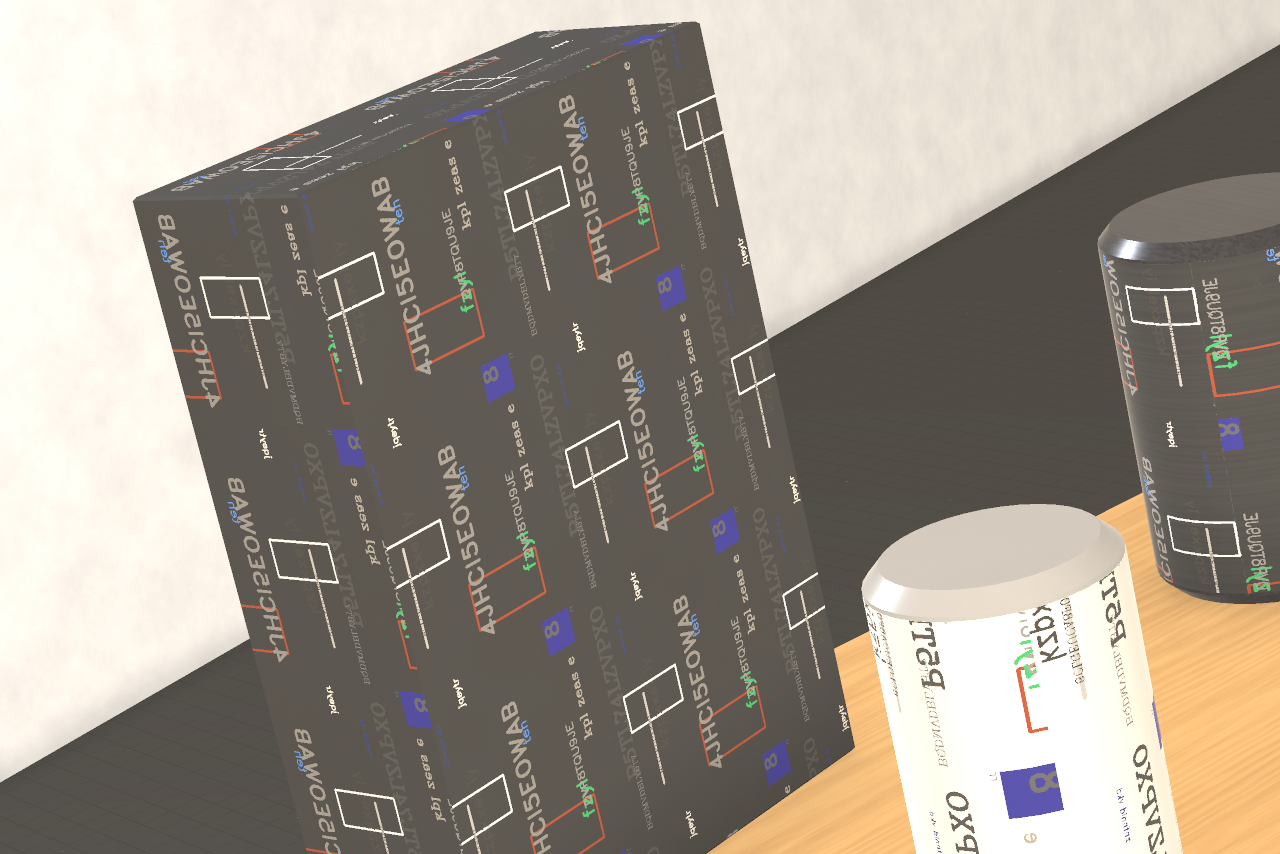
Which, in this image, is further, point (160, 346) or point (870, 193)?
point (870, 193)

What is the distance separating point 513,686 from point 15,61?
2.78 meters

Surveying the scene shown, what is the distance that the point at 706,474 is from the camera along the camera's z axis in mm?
881

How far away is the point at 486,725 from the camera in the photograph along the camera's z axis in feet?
2.70

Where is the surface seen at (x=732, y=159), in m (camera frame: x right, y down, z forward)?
(0.122, -0.352, 4.421)

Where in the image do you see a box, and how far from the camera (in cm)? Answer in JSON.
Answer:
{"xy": [506, 458], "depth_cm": 82.5}

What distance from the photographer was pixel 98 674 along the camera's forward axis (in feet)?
11.83

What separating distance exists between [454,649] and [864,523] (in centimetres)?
289.4

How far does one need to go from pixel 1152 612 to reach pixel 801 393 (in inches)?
127.41

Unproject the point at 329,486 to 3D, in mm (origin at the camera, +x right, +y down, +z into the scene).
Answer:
(-74, 14, 801)

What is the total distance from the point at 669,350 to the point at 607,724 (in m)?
0.10

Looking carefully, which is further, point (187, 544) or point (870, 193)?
point (870, 193)

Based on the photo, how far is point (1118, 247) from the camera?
95.8cm

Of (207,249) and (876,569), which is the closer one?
(876,569)

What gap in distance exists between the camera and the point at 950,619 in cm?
64.7

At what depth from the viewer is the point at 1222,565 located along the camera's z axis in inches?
38.05

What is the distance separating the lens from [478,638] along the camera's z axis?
0.82m

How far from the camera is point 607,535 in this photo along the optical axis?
33.59 inches
